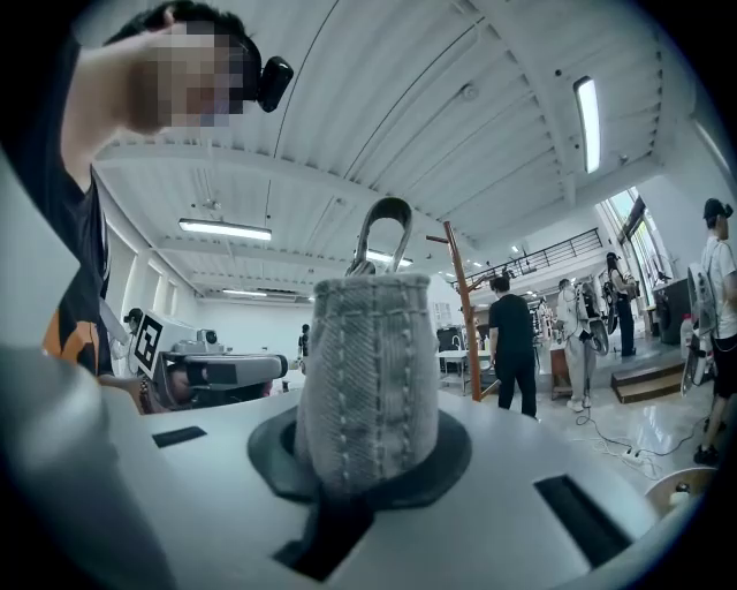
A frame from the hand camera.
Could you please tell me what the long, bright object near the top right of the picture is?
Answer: A ceiling light
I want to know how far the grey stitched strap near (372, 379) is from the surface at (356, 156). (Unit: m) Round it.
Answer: 1.9 m
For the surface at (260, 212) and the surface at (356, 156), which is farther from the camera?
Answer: The surface at (260, 212)
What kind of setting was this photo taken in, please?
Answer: A large indoor workshop or lab
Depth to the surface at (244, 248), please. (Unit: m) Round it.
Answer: 2.7 m
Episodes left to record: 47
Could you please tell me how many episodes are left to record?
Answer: There are 47 episodes left to record.
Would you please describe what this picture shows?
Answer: A fisheye view shows a grey stitched fabric object with a loop on top in the foreground, a person with a blurred face leaning in at the upper left, and several people standing in a bright, white-ceilinged room.
